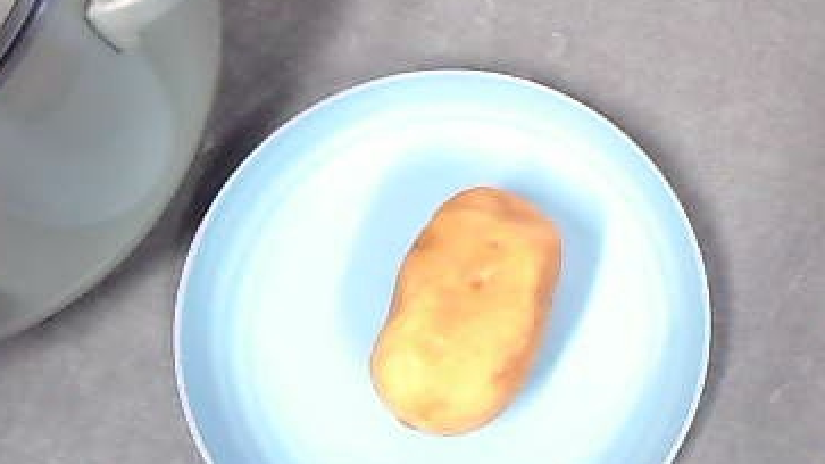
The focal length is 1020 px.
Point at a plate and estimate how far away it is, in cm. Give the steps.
Pixel: (292, 426)
Edge pixels: (176, 332), (710, 332)
Size in pixels = 710 − 176 = 534 px
True size ≈ 20.0 cm
Distance from the camera = focal length × true size / size in pixels = 1020 × 20.0 / 534 = 38.2 cm
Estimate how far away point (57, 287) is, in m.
0.373
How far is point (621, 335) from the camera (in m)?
0.398
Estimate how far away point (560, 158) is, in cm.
41.0
